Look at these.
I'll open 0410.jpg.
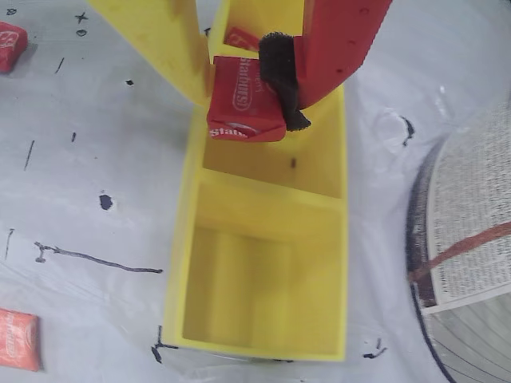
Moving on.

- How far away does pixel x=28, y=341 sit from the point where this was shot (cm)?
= 16.8
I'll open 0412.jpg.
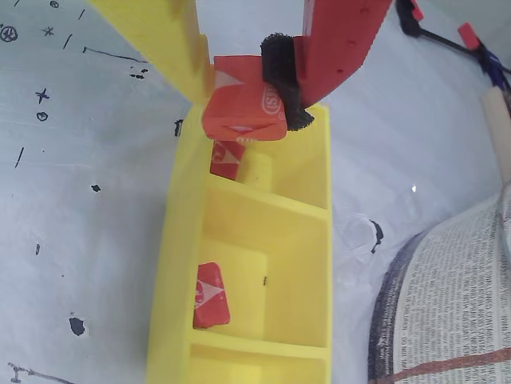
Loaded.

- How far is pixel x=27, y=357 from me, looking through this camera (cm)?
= 11.6
